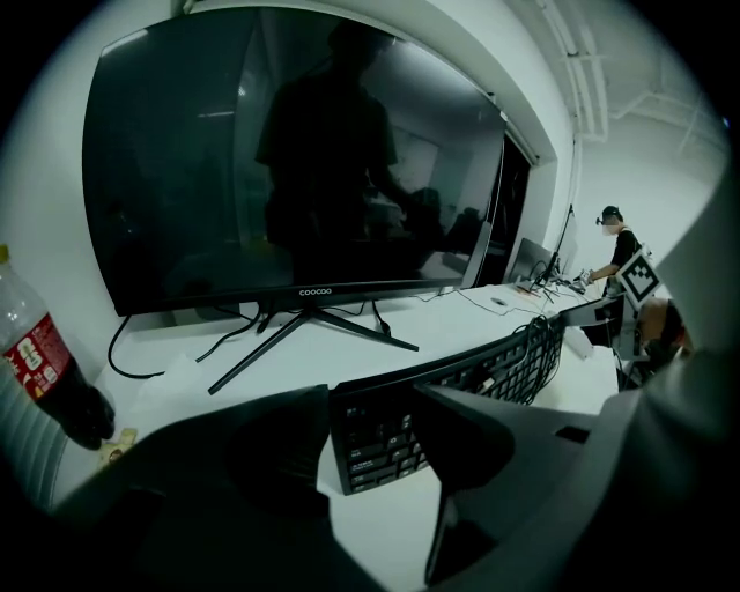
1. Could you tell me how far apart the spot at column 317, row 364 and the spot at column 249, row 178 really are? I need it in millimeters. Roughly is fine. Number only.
260
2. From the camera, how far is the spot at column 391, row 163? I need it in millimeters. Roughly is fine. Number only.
186
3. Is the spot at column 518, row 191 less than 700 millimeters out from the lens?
No
